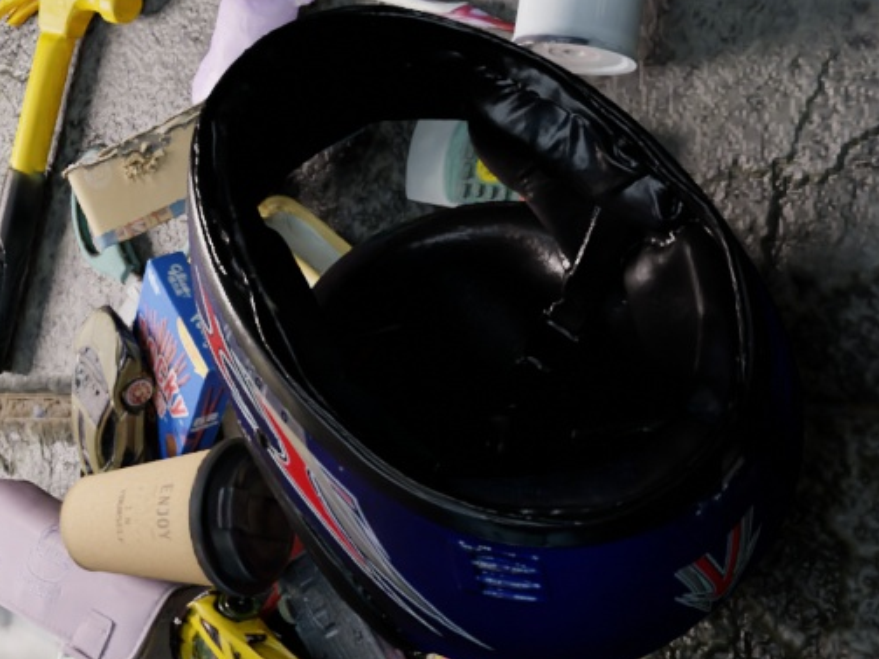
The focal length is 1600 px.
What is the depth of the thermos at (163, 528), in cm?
95.9
